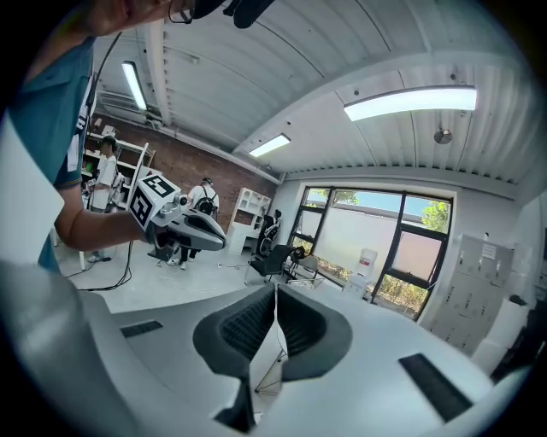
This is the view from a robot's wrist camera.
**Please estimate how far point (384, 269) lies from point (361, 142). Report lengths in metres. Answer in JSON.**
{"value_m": 2.57}

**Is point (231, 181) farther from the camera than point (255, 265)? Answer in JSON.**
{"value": true}

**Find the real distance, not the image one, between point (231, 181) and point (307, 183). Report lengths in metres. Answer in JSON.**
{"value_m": 2.60}

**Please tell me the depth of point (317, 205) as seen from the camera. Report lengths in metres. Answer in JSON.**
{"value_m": 4.06}

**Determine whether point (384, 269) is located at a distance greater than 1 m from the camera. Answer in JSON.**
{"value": true}

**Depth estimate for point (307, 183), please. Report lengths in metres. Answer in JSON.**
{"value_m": 4.17}

